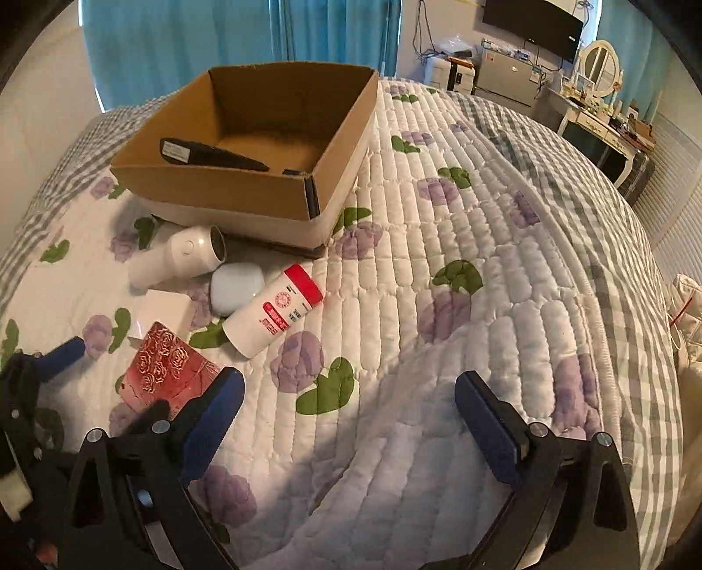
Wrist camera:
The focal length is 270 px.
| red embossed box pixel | (169,373) |
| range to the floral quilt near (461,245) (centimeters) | 19.6 |
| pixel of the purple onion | Not in the image. |
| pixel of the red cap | (304,286) |
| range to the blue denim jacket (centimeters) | Not visible. |
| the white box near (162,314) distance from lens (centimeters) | 18.2 |
